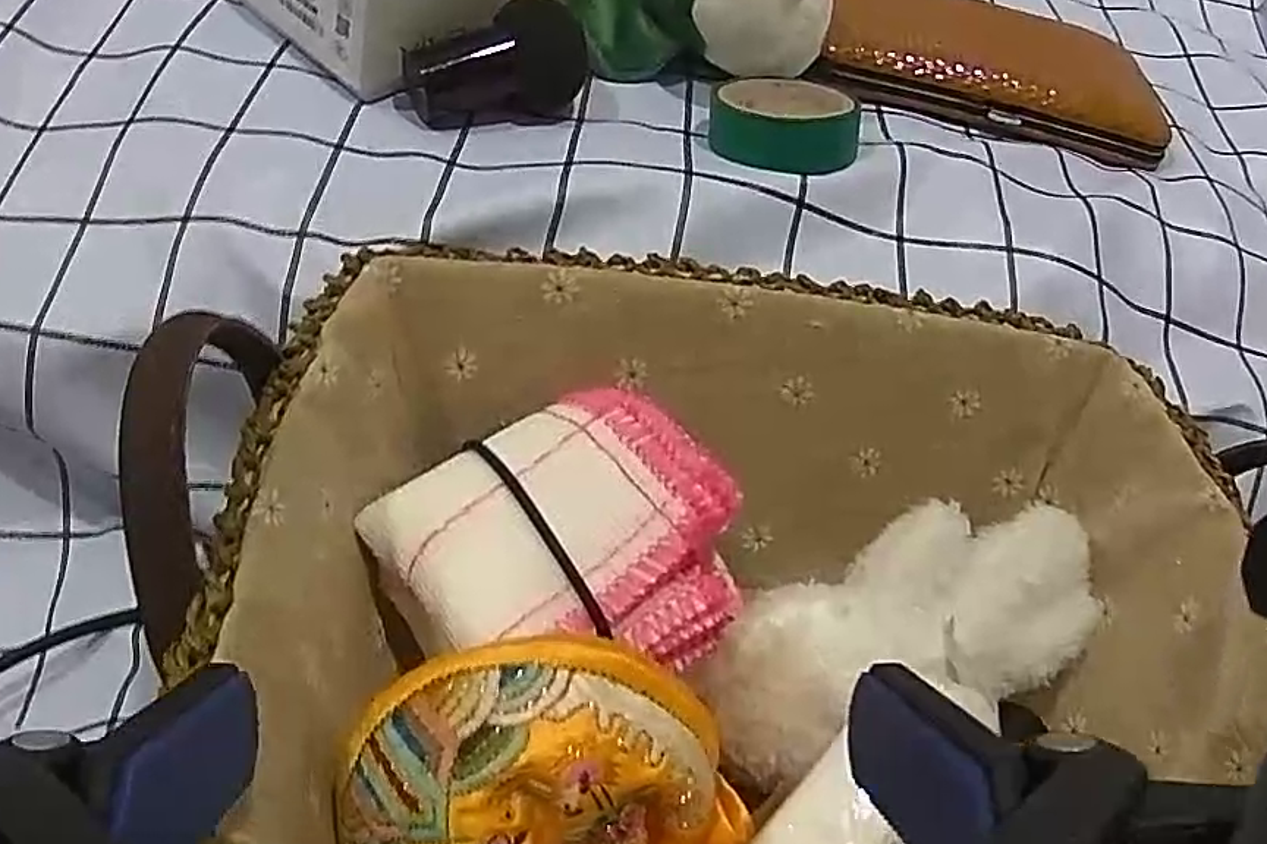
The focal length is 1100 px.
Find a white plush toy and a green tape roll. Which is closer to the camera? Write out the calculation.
White plush toy: at (918, 623), depth ≈ 24.0 cm
Green tape roll: at (783, 123), depth ≈ 31.1 cm
Comparison: 24.0 < 31.1
Closer: white plush toy
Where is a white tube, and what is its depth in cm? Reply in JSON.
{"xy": [827, 834], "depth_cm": 19.2}
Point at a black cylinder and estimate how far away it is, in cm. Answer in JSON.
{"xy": [497, 56], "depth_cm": 32.2}
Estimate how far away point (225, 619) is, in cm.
18.5
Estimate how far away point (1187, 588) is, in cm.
24.7
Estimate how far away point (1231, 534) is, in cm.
24.0
